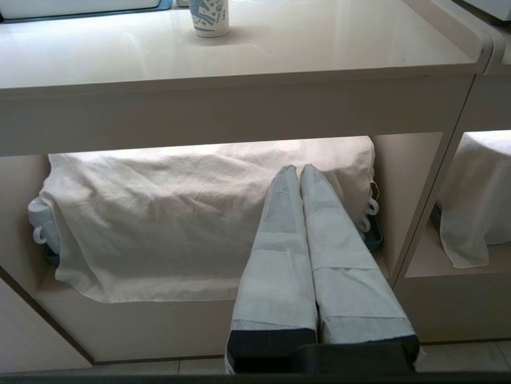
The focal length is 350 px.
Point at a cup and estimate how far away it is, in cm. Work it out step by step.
Position in the image: (217, 25)
Edges: (192, 18), (228, 18)
Span in pixels = 228 - 192 = 36 px
Actual span ≈ 5.3 cm
Distance = focal length * actual span / span in pixels = 350 * 5.3 / 36 = 51.5 cm
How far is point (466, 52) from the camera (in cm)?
44.2
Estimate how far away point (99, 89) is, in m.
0.427
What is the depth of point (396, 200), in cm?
70.8
